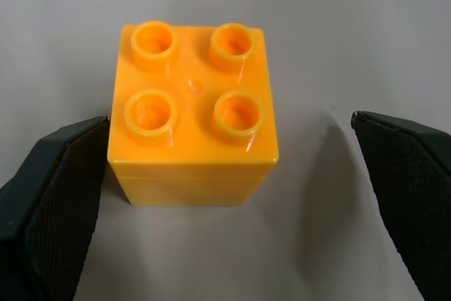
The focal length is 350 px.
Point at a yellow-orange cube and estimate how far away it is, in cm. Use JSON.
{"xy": [194, 112], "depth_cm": 7.5}
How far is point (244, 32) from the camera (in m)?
0.08
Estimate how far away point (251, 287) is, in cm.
9.0
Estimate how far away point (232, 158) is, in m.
0.07
